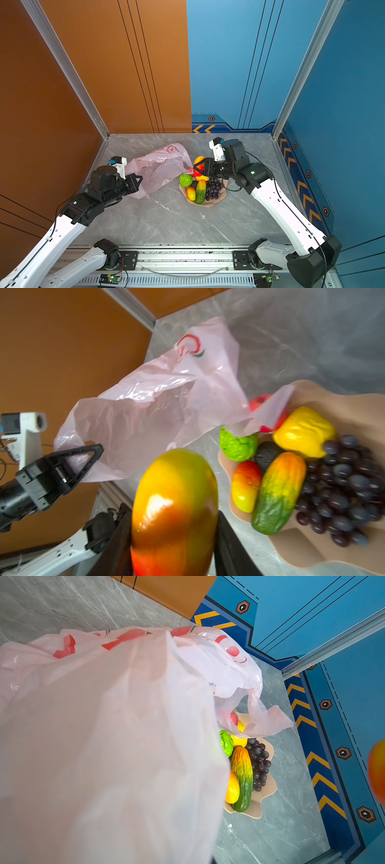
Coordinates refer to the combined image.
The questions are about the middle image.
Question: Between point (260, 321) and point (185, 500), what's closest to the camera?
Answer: point (185, 500)

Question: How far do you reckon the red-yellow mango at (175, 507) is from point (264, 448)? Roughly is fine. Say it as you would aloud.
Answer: twenty-six centimetres

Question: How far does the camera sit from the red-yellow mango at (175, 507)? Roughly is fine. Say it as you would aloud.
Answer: seven centimetres

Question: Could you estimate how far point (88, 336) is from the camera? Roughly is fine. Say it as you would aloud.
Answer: fifty-eight centimetres

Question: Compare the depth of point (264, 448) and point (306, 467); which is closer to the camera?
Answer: point (306, 467)

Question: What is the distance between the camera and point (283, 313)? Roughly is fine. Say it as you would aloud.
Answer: thirty-nine centimetres

